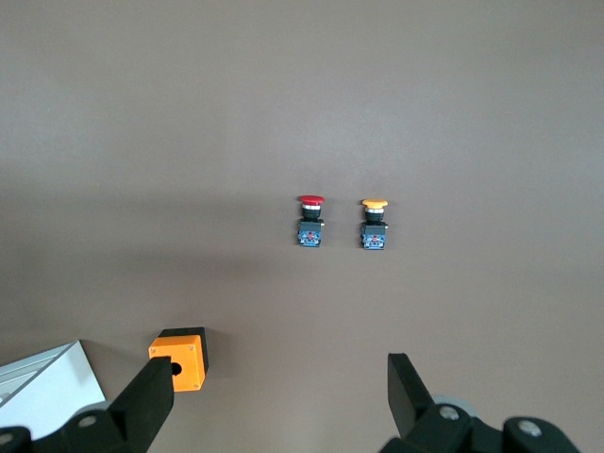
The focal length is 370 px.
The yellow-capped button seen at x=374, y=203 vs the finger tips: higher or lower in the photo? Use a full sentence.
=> In the photo, the yellow-capped button seen at x=374, y=203 appears higher than the finger tips.
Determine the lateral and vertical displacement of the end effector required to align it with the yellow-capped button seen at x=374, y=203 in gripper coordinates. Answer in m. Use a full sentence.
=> To line the gripper up with the yellow-capped button seen at x=374, y=203 in its own frame, it should move 0.122 m right and 0.051 m up.
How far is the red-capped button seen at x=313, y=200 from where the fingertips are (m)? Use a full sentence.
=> From the fingertips, the distance to the red-capped button seen at x=313, y=200 comes to 0.406 m.
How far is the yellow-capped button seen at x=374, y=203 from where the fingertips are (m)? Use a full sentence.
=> From the fingertips, the distance to the yellow-capped button seen at x=374, y=203 comes to 0.427 m.
